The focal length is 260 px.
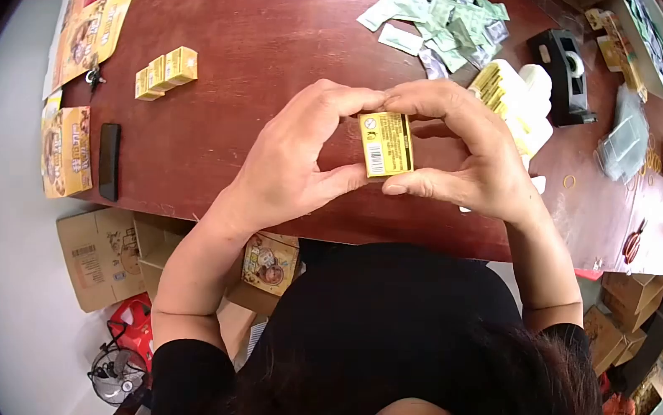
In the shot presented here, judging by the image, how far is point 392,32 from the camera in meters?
0.287

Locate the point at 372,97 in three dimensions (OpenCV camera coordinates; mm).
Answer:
(27, -75, 161)

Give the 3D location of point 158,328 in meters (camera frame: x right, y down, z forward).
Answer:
(-0.208, 0.137, 0.229)

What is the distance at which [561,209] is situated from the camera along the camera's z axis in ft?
0.995

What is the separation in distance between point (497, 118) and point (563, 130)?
27.8cm

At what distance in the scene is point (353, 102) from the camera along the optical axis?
15.7cm

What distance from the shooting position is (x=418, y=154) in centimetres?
33.7

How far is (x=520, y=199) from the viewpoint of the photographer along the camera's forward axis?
162 mm

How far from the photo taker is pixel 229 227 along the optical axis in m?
0.208

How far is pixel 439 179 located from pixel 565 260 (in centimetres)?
20.2

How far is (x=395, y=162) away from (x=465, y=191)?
57 mm

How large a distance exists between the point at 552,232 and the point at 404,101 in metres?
0.197

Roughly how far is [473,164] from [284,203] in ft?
0.461

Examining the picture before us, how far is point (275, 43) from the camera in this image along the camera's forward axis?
31.2 centimetres

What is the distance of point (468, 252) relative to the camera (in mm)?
306

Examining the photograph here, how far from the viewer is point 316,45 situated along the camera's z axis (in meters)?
0.306

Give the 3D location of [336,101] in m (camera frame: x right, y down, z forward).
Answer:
(0.002, -0.067, 0.153)

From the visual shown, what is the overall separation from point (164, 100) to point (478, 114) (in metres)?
0.460
